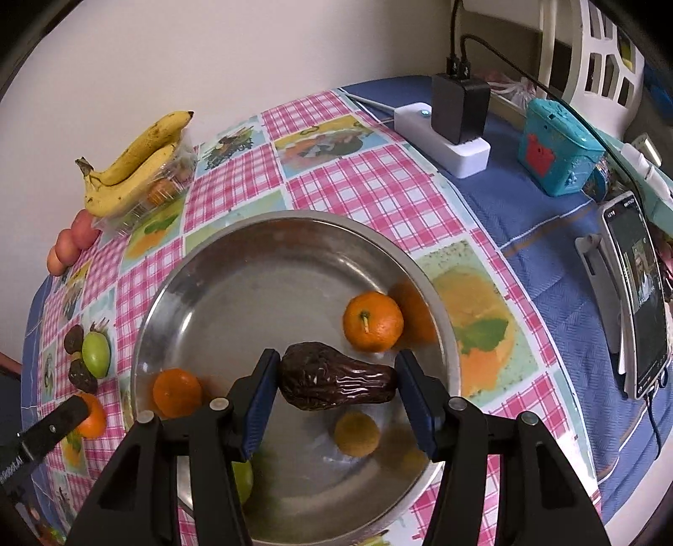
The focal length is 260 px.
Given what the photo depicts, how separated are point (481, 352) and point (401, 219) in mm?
118

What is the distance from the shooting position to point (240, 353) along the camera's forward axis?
180 millimetres

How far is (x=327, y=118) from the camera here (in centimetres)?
30.5

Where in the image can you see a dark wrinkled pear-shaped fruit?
(335, 381)

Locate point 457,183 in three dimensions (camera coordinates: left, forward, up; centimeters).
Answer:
(-11.4, 20.7, 9.8)

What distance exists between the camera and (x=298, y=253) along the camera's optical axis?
19.5 centimetres

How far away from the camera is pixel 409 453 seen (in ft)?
0.389

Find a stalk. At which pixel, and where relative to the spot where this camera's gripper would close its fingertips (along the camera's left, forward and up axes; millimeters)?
(366, 322), offset (-16, 13, 18)

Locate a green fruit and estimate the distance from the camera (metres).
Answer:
(244,477), 0.120 metres

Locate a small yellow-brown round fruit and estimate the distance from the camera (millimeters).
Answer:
(356,433), 126 millimeters

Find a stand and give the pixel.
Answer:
[604,296]

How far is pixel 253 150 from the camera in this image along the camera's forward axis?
0.305m

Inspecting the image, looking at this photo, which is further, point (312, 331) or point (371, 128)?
point (371, 128)

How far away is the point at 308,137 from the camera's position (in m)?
0.286

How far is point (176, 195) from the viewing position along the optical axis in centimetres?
29.3

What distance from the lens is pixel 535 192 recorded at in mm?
186

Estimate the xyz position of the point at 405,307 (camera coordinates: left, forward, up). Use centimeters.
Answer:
(-4.3, 15.2, -1.1)

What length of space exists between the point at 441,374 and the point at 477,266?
0.093m

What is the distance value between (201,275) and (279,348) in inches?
3.65

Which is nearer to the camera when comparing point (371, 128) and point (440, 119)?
point (440, 119)

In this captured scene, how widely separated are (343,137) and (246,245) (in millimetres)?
175

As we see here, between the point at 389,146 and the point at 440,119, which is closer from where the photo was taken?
the point at 440,119
